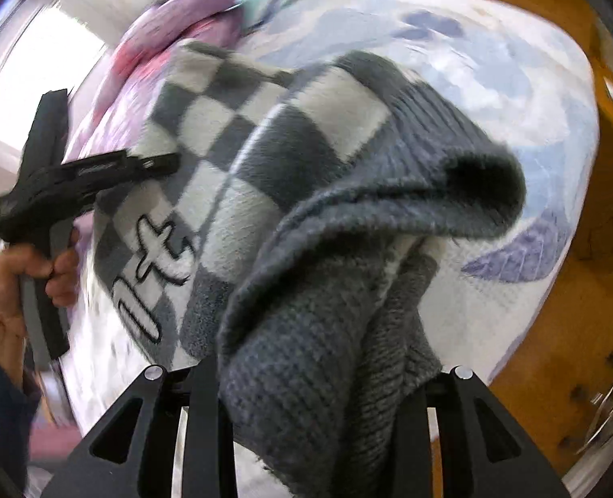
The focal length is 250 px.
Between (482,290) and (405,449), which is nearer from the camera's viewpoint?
(405,449)

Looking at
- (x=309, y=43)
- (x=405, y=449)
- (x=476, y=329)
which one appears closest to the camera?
(x=405, y=449)

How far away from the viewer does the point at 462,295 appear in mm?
245

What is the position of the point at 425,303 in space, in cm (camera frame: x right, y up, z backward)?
(13.7, -6.3, -26.0)

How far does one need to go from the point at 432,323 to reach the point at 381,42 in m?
0.540

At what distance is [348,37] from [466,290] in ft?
1.894

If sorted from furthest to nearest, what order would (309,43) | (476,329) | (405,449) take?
(309,43) → (476,329) → (405,449)

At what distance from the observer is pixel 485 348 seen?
217 millimetres

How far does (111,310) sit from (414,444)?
2.449ft

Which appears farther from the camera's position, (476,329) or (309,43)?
(309,43)

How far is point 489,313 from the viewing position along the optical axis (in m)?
0.225

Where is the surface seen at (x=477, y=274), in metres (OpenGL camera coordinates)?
(0.201, -0.030, -0.241)

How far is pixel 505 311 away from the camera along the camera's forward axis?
216 mm

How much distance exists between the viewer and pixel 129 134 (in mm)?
503

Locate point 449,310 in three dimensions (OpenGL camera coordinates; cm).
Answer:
(16.5, -7.1, -24.7)

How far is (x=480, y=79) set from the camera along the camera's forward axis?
278mm

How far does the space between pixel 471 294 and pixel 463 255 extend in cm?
4.7

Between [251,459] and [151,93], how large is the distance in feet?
2.795

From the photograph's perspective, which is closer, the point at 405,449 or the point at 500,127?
the point at 405,449

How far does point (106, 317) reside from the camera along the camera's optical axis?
20.59 inches

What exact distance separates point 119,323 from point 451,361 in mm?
699

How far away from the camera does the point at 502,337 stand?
8.26 inches

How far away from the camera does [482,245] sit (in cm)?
24.3
